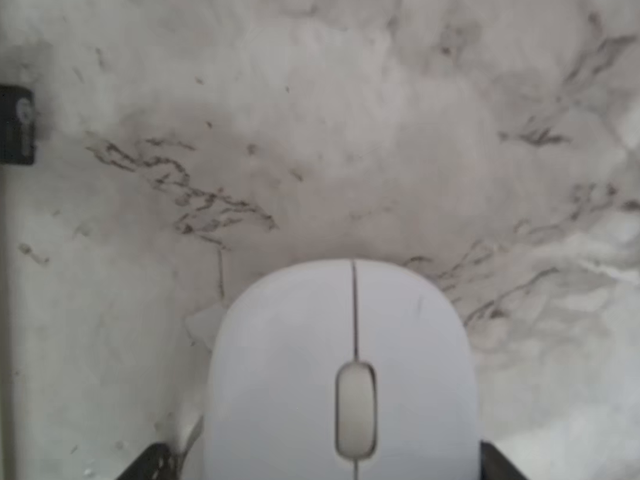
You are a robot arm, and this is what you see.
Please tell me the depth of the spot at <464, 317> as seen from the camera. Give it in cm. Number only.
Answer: 9.8
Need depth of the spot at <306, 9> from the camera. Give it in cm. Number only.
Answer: 8.4
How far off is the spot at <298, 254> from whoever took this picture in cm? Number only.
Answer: 9.2
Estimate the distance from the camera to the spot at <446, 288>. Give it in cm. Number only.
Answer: 9.7
